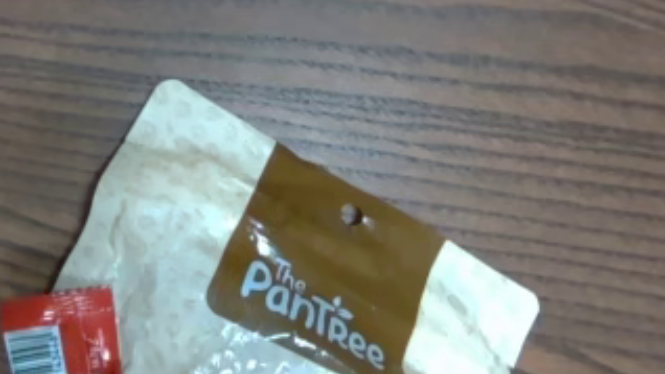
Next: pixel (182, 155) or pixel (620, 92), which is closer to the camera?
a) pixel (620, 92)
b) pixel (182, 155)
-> b
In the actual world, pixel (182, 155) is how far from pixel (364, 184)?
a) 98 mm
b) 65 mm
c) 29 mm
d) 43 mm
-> b
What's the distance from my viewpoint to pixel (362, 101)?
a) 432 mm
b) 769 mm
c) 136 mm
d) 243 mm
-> d
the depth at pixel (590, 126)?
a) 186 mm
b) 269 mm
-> b
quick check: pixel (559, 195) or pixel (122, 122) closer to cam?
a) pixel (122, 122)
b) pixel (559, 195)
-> a
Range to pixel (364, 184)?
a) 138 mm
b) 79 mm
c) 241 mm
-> c
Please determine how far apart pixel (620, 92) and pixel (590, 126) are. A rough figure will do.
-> 17 mm
